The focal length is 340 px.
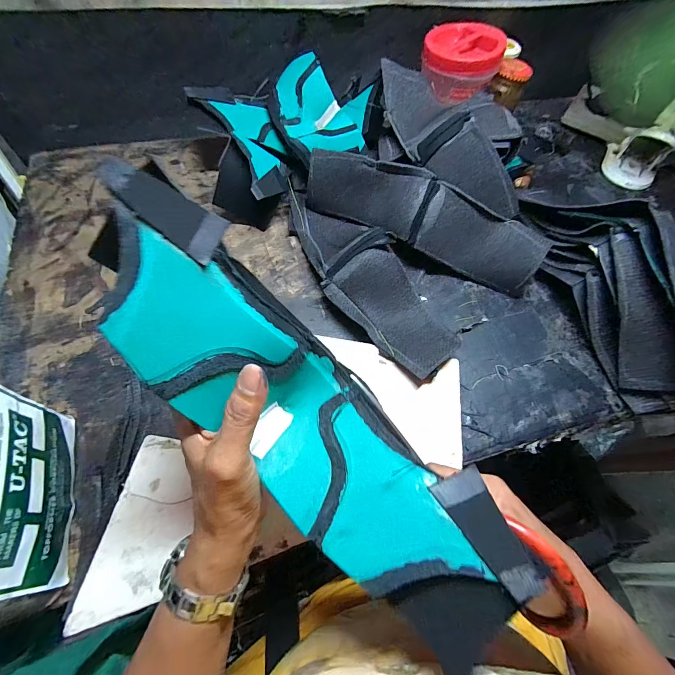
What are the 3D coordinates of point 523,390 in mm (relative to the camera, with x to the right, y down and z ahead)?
(213, 60, 387)

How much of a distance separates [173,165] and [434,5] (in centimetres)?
49.9

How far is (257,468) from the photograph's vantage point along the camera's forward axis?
221 mm

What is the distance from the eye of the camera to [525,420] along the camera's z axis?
0.371 m

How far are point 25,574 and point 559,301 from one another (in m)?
0.596

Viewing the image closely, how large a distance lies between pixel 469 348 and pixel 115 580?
0.405 meters

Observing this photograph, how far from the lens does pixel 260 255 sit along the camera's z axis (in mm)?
464

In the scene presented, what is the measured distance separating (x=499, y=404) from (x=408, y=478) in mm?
214

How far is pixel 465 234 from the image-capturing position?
0.438 meters

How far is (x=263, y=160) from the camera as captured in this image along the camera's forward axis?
44.9cm

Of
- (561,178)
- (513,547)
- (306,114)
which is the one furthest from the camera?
(561,178)

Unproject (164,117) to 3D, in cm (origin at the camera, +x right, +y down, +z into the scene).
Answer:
(-30.2, -38.4, 58.9)

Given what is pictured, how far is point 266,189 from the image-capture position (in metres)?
0.438

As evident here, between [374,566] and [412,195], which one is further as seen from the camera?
[412,195]

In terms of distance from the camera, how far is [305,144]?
47.8 cm

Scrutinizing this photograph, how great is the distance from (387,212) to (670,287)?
0.311m

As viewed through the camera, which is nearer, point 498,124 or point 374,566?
point 374,566

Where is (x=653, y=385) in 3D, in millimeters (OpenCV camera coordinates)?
(340, 52, 363)

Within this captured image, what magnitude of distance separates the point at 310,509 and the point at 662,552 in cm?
149.2

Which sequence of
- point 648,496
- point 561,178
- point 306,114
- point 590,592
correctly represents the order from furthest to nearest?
point 648,496 > point 561,178 > point 306,114 > point 590,592

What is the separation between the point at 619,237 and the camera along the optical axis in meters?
0.384

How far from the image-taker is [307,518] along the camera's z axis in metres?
0.206
